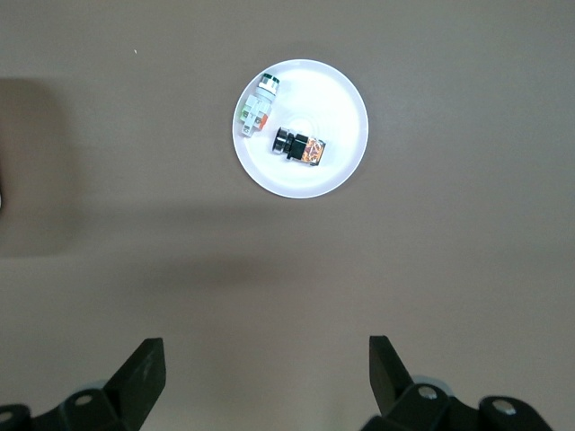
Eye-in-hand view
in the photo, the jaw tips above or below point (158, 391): above
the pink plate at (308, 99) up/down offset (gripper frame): 18 centimetres up
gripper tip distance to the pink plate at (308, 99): 39 centimetres
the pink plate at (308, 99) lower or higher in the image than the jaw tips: higher
